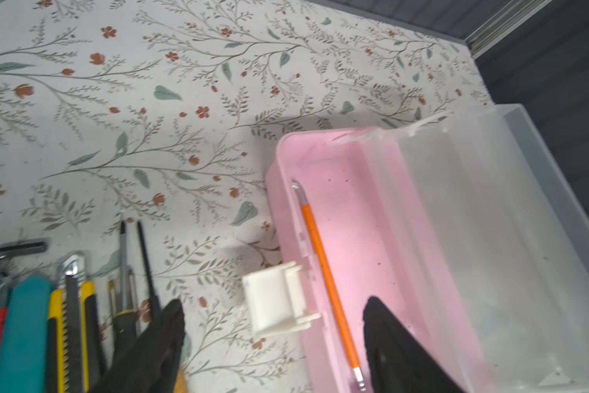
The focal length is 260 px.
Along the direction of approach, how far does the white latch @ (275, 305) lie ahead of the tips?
approx. 9.0 cm
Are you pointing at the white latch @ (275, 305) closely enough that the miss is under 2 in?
no
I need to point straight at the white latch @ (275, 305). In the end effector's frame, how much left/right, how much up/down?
right by 0.4 cm / down by 11.7 cm
